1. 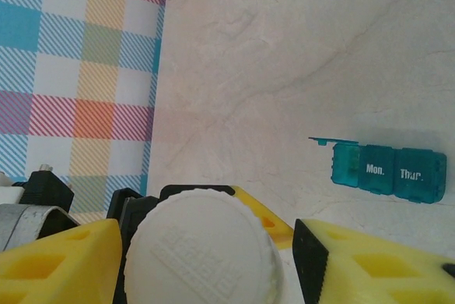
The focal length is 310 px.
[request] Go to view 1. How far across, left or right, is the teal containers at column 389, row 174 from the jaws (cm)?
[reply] 15.0 cm to the right
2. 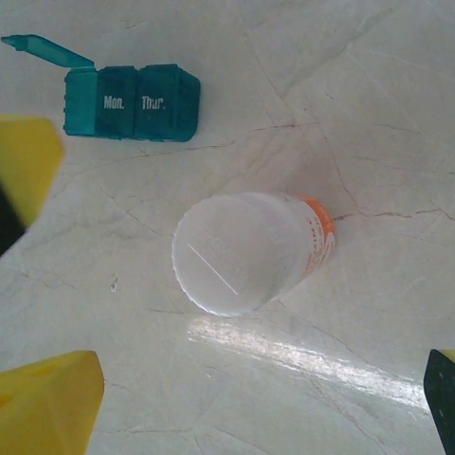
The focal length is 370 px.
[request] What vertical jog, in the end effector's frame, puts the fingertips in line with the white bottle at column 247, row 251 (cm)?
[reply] 1.3 cm up
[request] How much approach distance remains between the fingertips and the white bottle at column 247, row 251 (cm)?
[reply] approx. 3.6 cm
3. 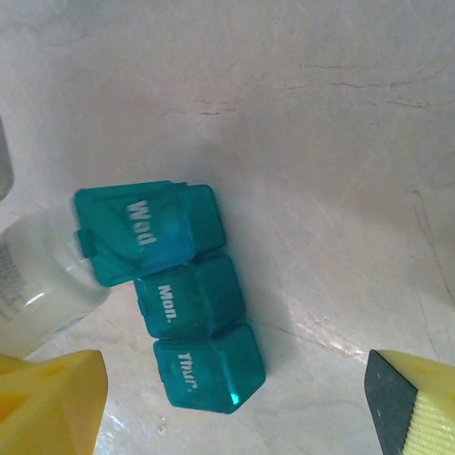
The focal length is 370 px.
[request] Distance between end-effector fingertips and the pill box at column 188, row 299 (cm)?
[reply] approx. 4.8 cm
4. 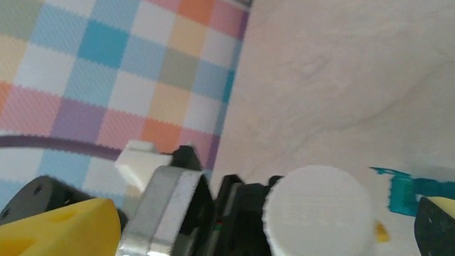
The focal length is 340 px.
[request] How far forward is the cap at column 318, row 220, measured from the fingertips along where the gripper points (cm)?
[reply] approx. 2.2 cm
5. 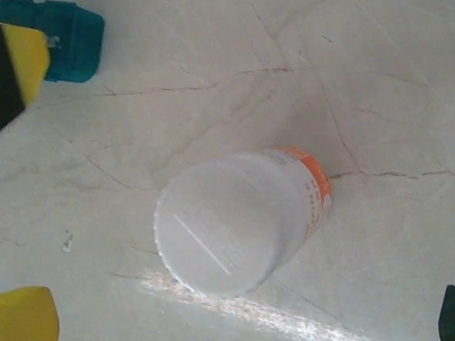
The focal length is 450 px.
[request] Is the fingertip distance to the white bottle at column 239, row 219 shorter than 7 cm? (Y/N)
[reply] Y
